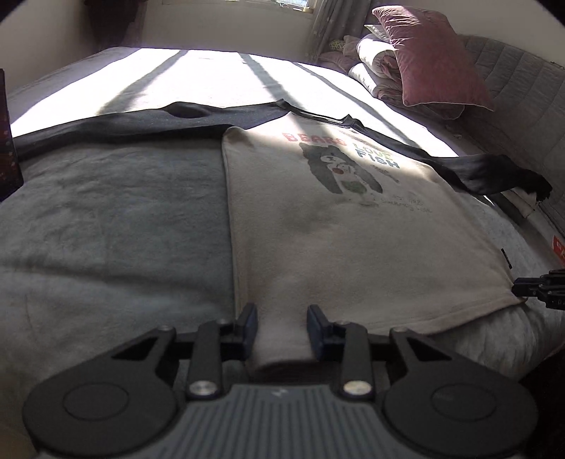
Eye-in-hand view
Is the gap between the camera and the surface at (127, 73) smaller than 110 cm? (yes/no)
yes
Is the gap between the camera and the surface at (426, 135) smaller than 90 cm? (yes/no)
yes
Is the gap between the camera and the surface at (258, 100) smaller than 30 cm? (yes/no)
no
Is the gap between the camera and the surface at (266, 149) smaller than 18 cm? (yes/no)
no
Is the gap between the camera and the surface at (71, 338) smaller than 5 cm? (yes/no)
no
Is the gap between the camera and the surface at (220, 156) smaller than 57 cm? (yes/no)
yes
